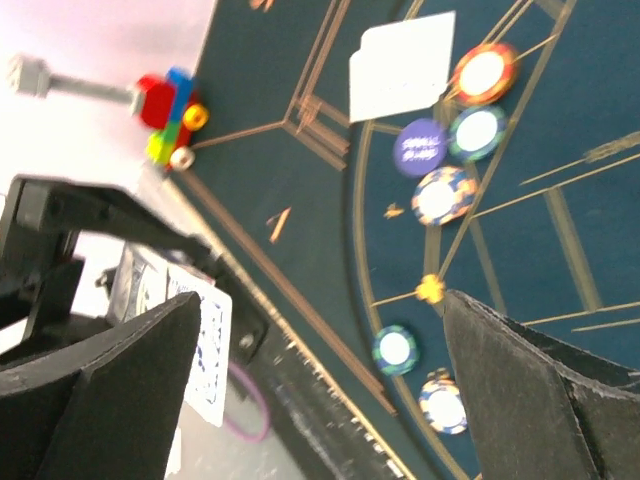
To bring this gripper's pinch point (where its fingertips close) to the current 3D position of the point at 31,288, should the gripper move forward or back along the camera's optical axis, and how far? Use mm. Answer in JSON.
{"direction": "forward", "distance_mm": 92}

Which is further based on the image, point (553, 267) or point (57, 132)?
point (57, 132)

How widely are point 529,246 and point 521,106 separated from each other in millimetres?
102

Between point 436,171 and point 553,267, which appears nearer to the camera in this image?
point 553,267

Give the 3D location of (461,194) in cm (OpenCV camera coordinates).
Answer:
(11.0, -3.5, 33.6)

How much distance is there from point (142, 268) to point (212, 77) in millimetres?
408

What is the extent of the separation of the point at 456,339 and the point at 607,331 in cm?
21.0

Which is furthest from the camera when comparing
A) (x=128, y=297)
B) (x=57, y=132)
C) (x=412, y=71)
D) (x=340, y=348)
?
(x=57, y=132)

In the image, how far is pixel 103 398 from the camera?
0.271ft

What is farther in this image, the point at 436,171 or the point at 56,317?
the point at 436,171

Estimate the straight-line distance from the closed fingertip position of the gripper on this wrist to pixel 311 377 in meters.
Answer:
0.348

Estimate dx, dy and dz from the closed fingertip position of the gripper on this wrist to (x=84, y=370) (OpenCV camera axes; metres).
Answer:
(-0.042, -0.004, -0.069)

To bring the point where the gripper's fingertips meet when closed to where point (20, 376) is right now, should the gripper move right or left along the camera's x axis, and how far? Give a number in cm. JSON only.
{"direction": "left", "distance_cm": 5.2}

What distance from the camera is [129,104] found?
548mm

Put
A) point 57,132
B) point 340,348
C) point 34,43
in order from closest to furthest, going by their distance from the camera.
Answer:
1. point 340,348
2. point 34,43
3. point 57,132

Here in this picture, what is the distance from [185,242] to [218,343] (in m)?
0.099

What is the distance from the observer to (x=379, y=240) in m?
0.404

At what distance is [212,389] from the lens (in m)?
0.204

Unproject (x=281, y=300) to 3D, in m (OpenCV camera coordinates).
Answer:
(-0.045, 0.070, 0.504)

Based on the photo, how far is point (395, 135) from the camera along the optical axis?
390mm

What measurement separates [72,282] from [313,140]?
27.8 cm

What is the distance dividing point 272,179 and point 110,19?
1.021 ft

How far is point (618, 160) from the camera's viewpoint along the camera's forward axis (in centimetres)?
27.4

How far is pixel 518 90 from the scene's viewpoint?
31.6cm

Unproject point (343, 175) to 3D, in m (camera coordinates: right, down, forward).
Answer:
(0.023, -0.064, 0.433)

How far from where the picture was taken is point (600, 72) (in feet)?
0.921

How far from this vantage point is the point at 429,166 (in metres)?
0.362
